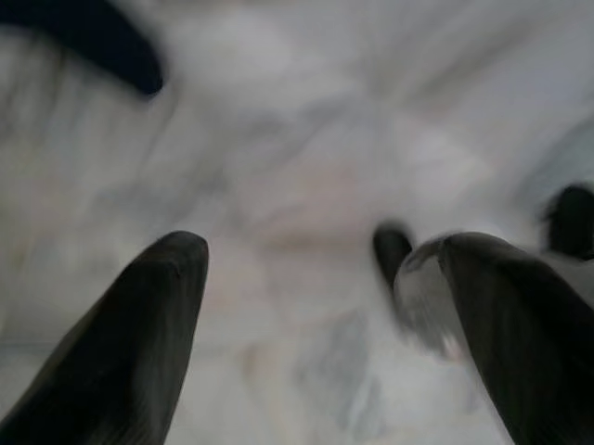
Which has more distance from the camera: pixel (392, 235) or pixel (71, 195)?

Pixel (71, 195).

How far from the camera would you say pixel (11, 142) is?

83.0 cm.

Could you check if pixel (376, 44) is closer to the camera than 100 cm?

Yep.

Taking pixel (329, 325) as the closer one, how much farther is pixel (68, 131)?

17.7 cm.

